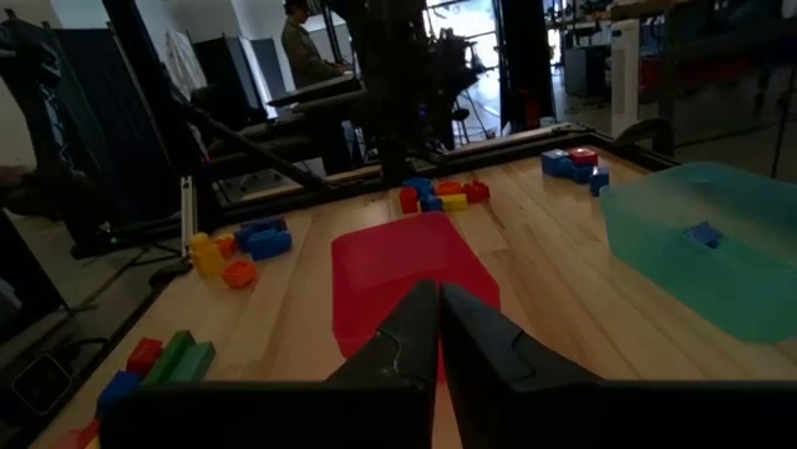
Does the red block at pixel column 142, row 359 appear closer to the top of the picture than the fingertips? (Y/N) N
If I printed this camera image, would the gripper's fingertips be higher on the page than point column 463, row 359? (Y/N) Y
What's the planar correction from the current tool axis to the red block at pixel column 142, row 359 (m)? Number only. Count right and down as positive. -0.255, 0.191
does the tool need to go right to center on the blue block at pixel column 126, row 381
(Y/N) N
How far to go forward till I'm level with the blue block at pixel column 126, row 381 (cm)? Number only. 18.3
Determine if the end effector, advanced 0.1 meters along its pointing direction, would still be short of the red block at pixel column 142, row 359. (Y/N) Y
